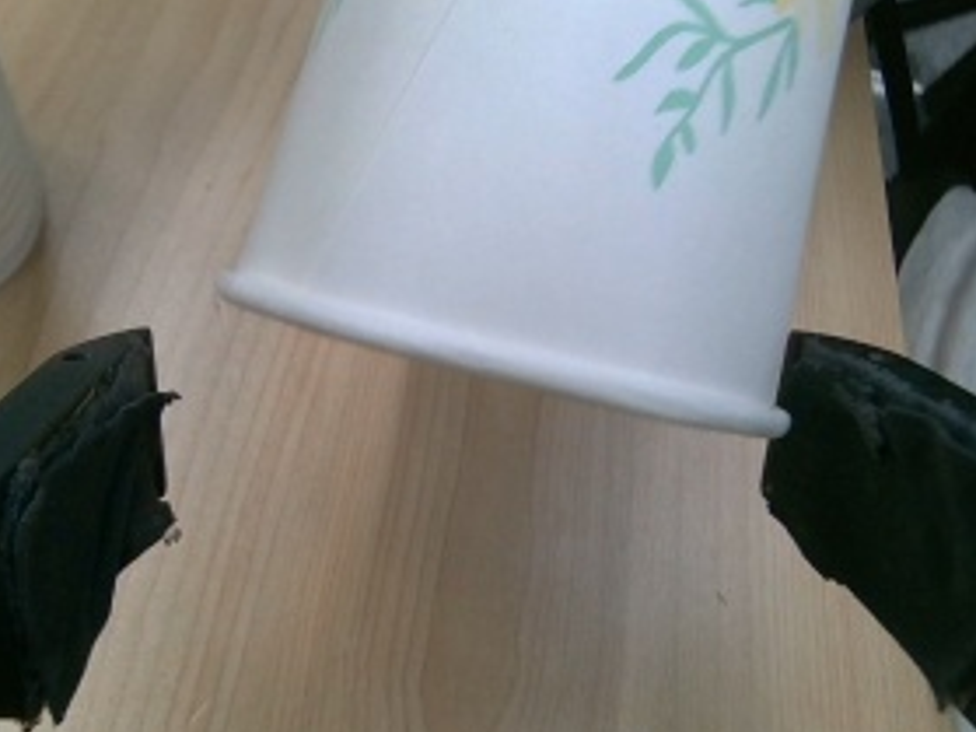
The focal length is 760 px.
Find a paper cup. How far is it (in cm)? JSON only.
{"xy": [533, 211], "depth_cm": 7.4}
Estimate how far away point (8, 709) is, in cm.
6.9
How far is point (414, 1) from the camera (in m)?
0.078
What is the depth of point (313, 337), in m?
0.203
